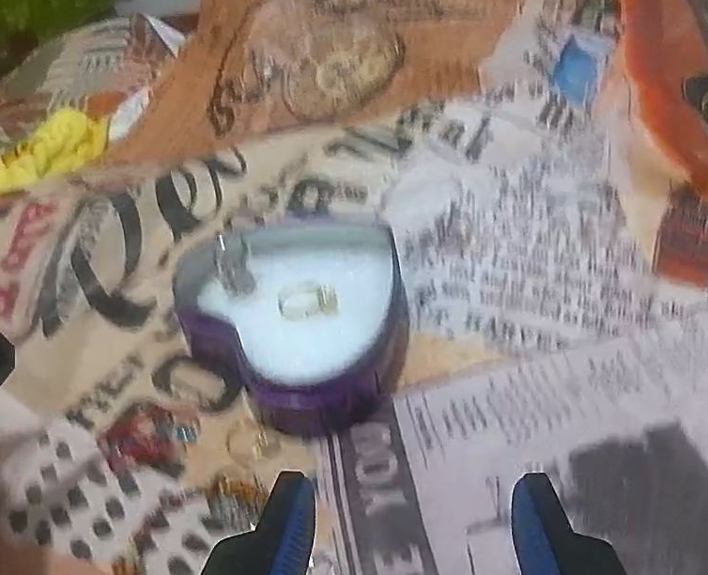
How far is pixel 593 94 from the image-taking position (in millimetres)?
496

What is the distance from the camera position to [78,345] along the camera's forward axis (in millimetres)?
277

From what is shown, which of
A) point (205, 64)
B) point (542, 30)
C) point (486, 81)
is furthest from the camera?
point (205, 64)

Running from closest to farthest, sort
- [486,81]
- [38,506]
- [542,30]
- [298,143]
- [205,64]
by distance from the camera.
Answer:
[38,506] → [298,143] → [486,81] → [542,30] → [205,64]

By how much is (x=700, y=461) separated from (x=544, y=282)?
11.4 centimetres

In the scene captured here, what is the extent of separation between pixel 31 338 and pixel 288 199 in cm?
17.0

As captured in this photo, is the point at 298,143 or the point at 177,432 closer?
the point at 177,432

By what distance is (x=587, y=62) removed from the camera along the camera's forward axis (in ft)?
1.75

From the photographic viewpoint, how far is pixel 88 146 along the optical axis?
62.7 centimetres

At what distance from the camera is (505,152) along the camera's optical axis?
1.246 ft

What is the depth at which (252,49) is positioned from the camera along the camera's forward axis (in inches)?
22.64

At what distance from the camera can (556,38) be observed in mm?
544

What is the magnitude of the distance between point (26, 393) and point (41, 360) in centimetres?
2.7

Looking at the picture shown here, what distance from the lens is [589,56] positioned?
1.786 feet

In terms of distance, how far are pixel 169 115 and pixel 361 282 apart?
46.3cm

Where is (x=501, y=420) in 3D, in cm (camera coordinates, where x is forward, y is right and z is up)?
(21.6, 5.7, -5.1)

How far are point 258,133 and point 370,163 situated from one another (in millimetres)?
255

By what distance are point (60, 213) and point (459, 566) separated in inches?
12.54

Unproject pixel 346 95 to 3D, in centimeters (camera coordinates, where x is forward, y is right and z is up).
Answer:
(54.9, -0.9, 18.9)

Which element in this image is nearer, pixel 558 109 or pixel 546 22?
pixel 558 109

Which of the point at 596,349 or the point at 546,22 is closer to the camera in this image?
the point at 596,349

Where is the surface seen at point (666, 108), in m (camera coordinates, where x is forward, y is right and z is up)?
(0.509, 0.310, 0.190)

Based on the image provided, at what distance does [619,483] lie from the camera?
7.37 inches
